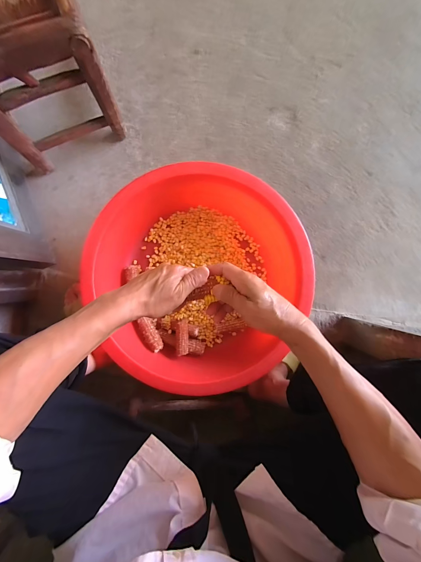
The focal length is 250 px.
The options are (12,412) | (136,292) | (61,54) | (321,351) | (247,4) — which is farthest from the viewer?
(247,4)

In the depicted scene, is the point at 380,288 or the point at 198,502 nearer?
the point at 198,502

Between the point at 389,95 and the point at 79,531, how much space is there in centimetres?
117.1

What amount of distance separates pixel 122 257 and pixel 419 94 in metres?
0.944

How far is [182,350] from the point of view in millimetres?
620

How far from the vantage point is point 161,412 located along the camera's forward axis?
28.37 inches

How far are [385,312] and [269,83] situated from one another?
0.725 meters

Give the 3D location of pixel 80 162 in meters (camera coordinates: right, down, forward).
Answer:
(-0.374, -0.336, 0.688)

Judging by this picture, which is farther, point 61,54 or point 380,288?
point 380,288

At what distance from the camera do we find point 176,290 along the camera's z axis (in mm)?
328

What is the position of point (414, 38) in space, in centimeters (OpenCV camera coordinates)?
(56.0, -67.1, 71.9)

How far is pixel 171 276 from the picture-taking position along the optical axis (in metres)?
0.339

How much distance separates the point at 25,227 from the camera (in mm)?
596

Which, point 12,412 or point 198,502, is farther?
point 198,502

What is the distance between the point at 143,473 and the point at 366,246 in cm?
75.3

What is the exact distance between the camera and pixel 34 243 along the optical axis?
23.15 inches

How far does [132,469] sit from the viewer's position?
371 mm

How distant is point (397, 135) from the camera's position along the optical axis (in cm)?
71.4

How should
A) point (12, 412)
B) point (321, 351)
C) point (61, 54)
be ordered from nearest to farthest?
point (12, 412) < point (321, 351) < point (61, 54)

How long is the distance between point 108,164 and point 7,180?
249mm

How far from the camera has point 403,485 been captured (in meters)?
0.242

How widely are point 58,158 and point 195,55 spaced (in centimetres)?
48.2

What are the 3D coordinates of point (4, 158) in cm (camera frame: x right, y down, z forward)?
(-52.4, -30.9, 60.3)
